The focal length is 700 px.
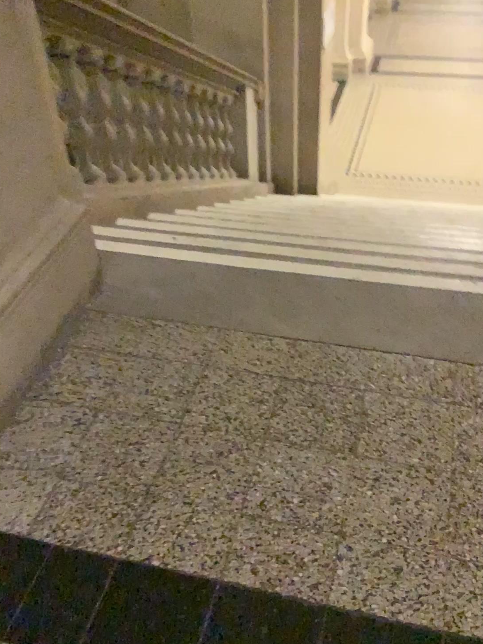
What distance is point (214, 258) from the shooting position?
219 cm

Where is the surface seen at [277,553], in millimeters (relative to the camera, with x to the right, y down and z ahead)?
(69, 443, 1351)

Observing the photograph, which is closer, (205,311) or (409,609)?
(409,609)

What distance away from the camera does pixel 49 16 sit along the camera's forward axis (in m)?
2.43

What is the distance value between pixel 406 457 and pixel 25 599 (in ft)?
2.68

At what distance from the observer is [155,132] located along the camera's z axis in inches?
142

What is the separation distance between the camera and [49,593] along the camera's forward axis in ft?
4.32

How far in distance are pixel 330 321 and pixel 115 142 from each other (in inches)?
69.5

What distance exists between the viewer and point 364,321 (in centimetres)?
188

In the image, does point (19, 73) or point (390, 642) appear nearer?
point (390, 642)

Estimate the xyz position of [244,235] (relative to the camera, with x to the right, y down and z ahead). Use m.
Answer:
(0.01, -0.32, 2.60)

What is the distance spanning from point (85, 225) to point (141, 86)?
5.50 feet

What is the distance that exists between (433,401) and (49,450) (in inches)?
35.1

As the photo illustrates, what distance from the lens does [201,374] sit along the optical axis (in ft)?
5.77

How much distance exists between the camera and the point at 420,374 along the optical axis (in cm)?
173

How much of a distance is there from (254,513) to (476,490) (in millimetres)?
457

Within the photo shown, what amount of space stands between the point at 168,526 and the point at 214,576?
0.15 m

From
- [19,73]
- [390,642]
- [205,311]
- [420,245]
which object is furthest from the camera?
[420,245]

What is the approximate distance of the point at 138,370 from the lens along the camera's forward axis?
1.78 metres

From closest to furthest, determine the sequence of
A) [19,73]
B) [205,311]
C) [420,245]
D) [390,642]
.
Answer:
[390,642]
[19,73]
[205,311]
[420,245]

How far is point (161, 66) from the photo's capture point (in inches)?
141

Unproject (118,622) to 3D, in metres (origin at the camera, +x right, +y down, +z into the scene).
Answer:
(-0.22, 0.54, 1.26)

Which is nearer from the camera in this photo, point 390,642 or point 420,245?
point 390,642
